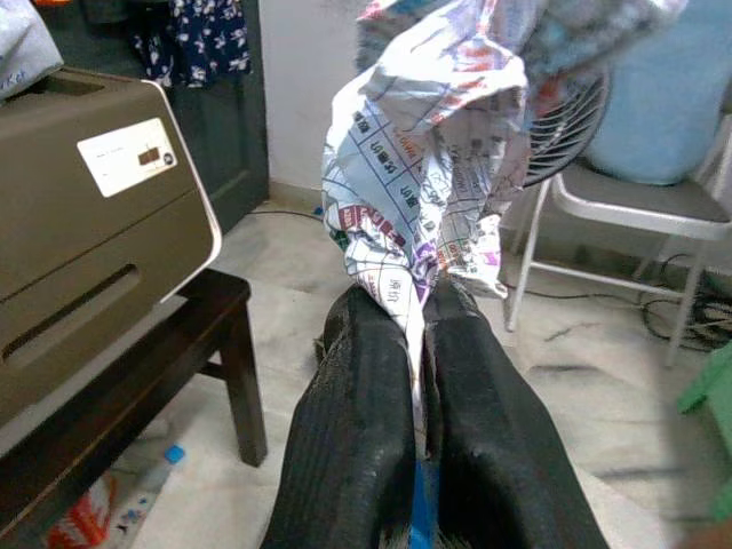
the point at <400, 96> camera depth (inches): 3
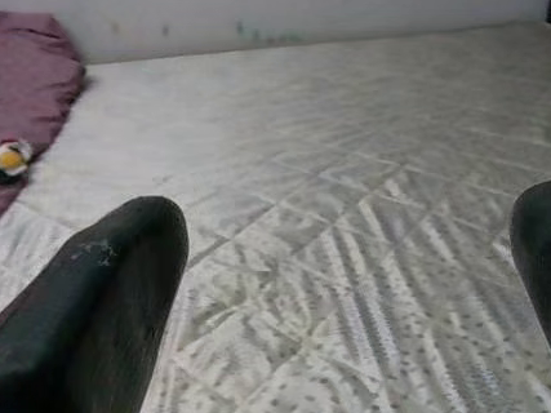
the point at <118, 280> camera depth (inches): 3
